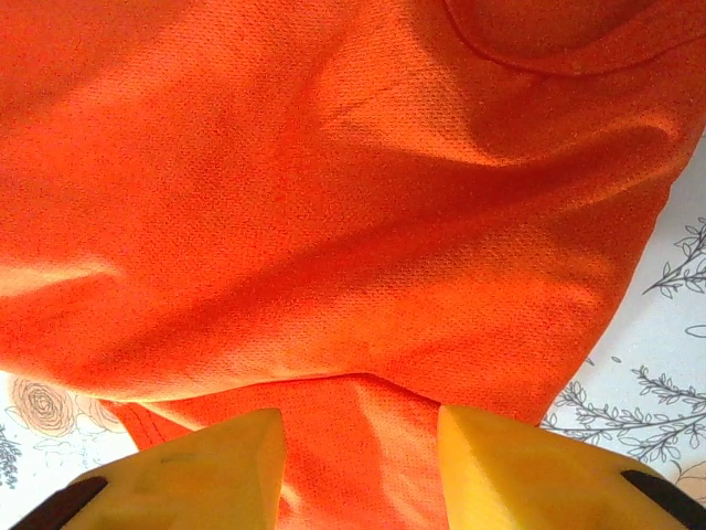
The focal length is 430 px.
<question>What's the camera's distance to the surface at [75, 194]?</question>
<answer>6.9 in.</answer>
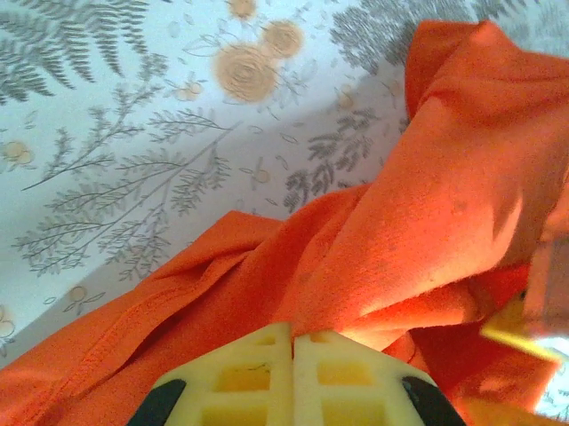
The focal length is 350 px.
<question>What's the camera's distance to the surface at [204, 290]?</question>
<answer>7.9 in.</answer>
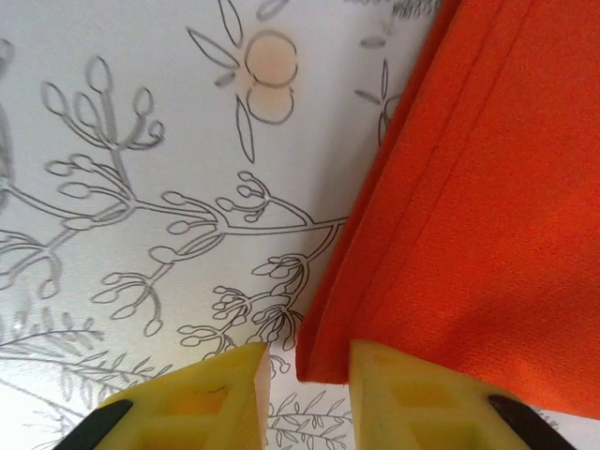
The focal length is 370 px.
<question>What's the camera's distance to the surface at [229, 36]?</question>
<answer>2.7 in.</answer>
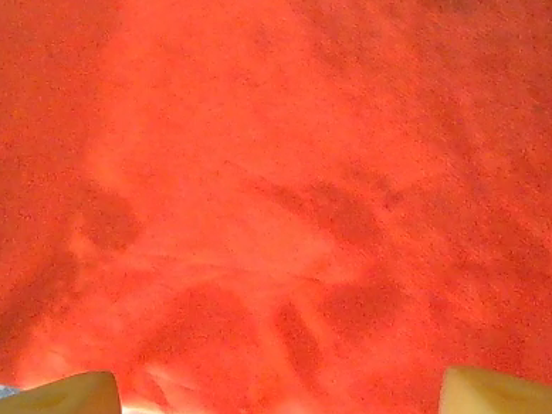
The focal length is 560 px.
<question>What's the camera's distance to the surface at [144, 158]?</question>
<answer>13.2 in.</answer>
